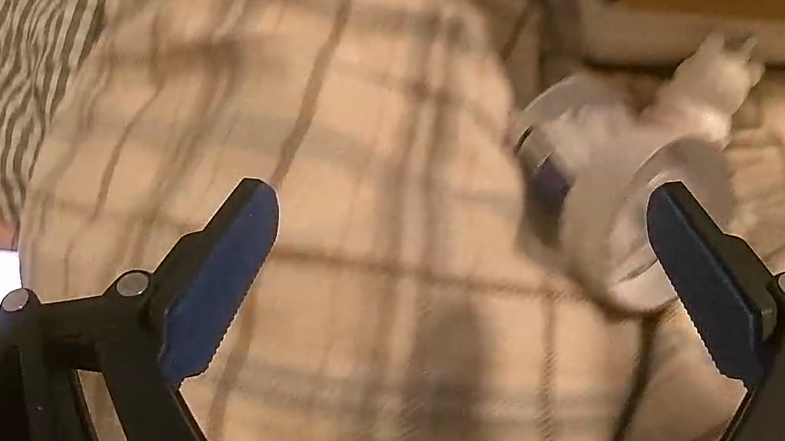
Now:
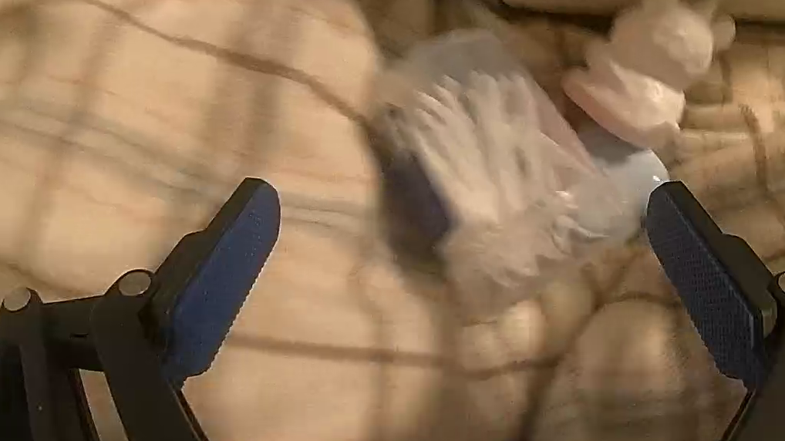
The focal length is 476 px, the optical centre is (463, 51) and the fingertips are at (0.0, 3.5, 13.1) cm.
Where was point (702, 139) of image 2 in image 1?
[743, 155]
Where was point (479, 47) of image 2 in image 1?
[585, 88]
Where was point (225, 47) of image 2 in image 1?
[407, 86]
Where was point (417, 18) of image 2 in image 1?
[529, 73]
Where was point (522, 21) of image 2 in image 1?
[610, 73]
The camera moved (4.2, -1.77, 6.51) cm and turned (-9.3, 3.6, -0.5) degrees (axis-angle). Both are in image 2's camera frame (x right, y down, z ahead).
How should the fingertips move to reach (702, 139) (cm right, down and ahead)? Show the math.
Match in image 1: (743, 155)
Lens distortion: too large to triangulate
Depth by eye ≈ 19.9 cm
Right of the camera ≈ 11.1 cm
Down from the camera ≈ 4.1 cm
From the fingertips = (right, down, depth) - fingertips = (11.1, 4.1, 19.9) - (0.0, 3.5, 13.1) = (11.1, 0.6, 6.8) cm
Between the fingers? no
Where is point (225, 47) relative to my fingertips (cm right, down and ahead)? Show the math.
Match in image 1: (407, 86)
Lens distortion: too large to triangulate
Depth by eye ≈ 14.9 cm
Right of the camera ≈ -8.1 cm
Down from the camera ≈ -0.1 cm
From the fingertips = (right, down, depth) - fingertips = (-8.1, -0.1, 14.9) - (0.0, 3.5, 13.1) = (-8.1, -3.6, 1.8) cm
Between the fingers? no
